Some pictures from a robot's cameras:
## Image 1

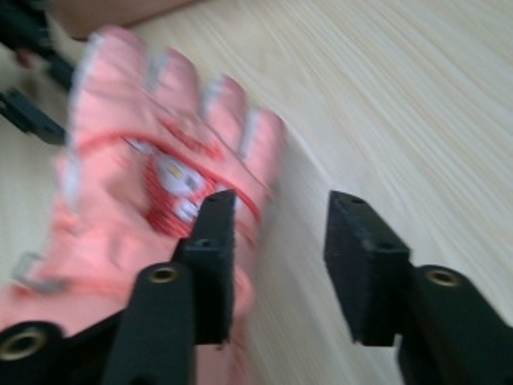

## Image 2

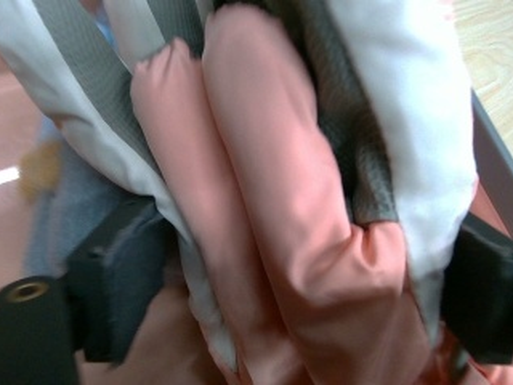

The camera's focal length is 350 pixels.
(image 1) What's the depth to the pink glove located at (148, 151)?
I'd estimate 7.3 in.
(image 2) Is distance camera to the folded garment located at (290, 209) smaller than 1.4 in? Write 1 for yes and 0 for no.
0
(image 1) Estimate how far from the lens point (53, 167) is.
It's roughly 9.9 in from the lens.
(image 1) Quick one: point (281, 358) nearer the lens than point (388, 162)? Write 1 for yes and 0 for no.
1
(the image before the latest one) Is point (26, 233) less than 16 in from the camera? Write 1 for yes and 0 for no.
1
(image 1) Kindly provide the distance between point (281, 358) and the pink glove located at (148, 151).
Best guess: 5.1 in.
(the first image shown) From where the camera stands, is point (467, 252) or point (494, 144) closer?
That's point (467, 252).
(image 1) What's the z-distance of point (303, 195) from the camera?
I'd estimate 8.9 in.
